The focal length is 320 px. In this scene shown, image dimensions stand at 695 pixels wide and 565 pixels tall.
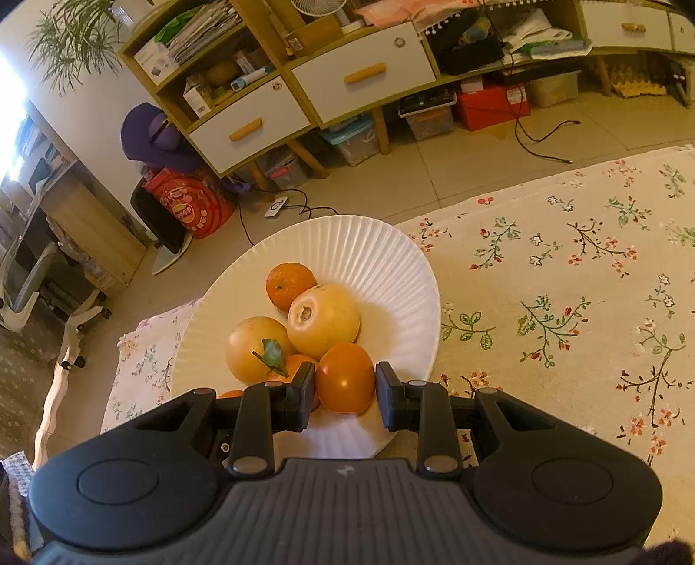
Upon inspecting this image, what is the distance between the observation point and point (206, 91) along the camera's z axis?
811 mm

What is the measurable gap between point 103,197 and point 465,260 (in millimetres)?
1863

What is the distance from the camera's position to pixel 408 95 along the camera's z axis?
78.8 centimetres

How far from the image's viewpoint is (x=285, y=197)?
3.532ft

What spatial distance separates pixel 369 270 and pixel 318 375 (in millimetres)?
101

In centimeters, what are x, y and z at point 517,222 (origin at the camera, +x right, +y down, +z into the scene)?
(13.0, -5.5, 21.4)

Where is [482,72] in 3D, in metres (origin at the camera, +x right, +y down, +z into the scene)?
(0.390, -0.632, 0.696)

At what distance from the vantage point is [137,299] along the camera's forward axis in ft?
4.191

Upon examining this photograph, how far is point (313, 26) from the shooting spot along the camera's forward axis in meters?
0.640

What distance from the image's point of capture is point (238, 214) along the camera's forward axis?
3.941 feet

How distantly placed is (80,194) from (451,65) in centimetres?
176.4

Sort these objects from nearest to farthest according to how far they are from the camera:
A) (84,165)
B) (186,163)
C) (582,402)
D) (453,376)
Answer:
(582,402), (453,376), (186,163), (84,165)

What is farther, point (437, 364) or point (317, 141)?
point (317, 141)

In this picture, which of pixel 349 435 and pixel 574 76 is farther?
pixel 574 76

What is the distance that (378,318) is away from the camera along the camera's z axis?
0.204m

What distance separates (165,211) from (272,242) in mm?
1156

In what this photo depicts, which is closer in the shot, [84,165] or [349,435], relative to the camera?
[349,435]

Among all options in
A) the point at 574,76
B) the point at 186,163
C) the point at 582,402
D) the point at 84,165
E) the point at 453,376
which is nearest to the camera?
the point at 582,402

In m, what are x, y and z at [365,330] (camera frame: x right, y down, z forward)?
(0.014, 0.023, 0.209)

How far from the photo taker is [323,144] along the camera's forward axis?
1026 millimetres

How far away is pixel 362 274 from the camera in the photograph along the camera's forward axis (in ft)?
0.744

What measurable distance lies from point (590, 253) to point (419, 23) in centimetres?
81.0

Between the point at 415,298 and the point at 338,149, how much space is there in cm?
93.5
